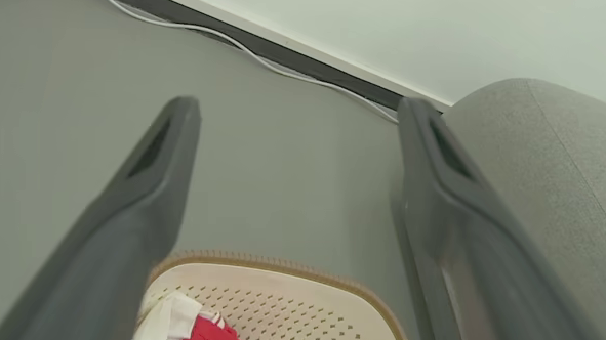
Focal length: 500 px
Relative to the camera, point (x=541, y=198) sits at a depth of 59 centimeters.
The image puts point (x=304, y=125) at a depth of 88 centimeters.
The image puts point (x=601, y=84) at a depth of 103 centimeters.
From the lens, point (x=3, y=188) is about 55 centimeters away.
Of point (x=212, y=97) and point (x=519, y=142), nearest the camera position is point (x=519, y=142).
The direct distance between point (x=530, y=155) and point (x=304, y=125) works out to 39 centimeters.
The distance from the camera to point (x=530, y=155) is 62 centimeters.
